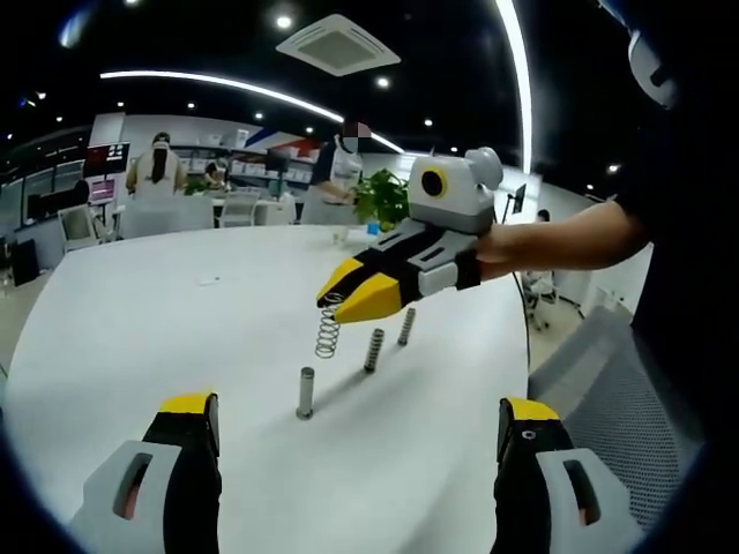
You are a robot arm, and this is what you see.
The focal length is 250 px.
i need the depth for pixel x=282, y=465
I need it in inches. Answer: 5.9 in
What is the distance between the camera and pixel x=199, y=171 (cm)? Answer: 355.5 cm
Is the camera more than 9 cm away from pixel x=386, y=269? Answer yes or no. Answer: yes
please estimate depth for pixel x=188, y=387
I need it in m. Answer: 0.191 m
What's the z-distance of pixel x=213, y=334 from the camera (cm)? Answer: 28.6 cm
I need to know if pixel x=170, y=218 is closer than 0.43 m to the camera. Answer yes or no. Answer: no
